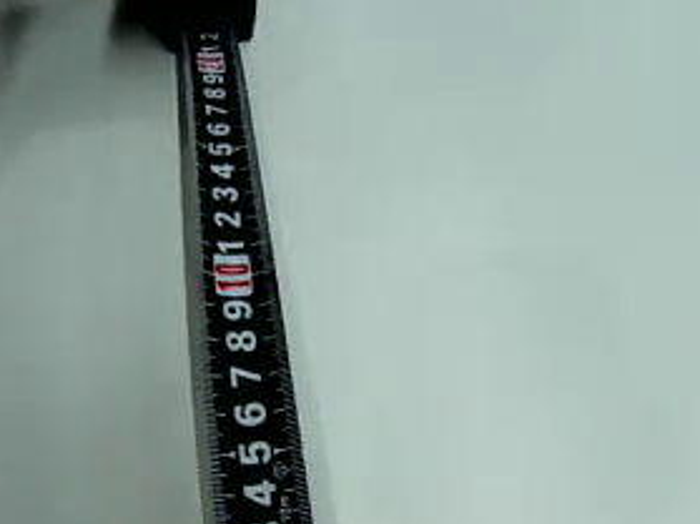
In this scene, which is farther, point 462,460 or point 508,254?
point 508,254

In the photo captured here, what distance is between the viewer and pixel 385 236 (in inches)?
6.70

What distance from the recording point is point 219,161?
6.32 inches

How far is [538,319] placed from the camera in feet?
0.527

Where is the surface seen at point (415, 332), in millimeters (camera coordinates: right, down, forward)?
(19, 20, 155)

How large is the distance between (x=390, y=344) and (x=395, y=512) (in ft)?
0.158

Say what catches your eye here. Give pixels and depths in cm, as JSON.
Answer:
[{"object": "blade", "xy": [239, 344], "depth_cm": 12.9}]

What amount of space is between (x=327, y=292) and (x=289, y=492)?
0.064 meters

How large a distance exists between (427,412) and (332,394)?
1.08 inches

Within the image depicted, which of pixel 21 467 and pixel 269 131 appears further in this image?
pixel 269 131

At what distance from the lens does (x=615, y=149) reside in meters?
0.201

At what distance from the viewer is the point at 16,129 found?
18.9cm

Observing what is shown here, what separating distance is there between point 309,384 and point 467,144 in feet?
0.352

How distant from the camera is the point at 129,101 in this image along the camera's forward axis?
0.196 meters

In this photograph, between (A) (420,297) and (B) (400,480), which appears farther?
(A) (420,297)

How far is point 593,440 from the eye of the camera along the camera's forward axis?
144 millimetres

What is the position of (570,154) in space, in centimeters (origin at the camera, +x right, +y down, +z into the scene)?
(8.7, -4.5, 19.6)

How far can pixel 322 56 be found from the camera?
8.29 inches
